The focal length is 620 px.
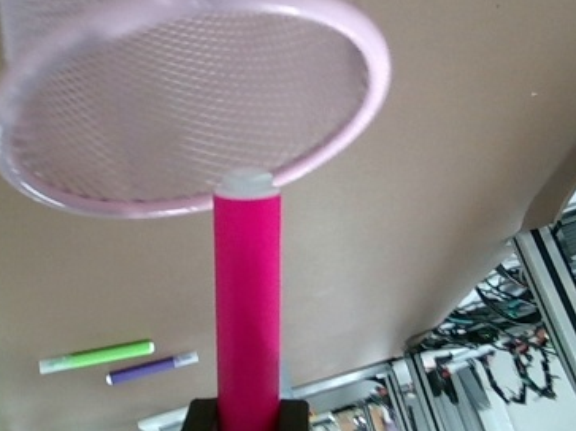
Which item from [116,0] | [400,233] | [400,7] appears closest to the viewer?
[116,0]

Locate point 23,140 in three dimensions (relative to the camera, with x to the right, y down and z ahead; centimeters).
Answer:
(-5.6, -1.6, 13.0)

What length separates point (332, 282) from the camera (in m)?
0.75

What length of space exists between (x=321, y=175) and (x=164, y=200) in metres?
0.27

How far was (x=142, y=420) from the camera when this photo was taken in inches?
59.70

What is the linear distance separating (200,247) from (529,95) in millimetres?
271

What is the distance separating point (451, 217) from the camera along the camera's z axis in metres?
0.62

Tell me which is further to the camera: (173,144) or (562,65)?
(562,65)

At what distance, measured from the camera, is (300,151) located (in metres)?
0.18

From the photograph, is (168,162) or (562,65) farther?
(562,65)

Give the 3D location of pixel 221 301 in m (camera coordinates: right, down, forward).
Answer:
(-0.015, 0.020, 0.142)

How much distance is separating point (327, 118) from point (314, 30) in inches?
0.93

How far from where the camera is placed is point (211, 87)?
17.9cm

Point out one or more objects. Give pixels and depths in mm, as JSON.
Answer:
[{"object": "pink cup", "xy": [154, 22], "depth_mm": 104}, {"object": "marker", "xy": [249, 324], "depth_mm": 140}]

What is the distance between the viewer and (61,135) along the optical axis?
151 millimetres

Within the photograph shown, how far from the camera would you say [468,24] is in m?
0.31

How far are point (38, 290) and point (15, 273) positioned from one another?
4.9cm

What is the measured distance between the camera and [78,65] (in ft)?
0.51
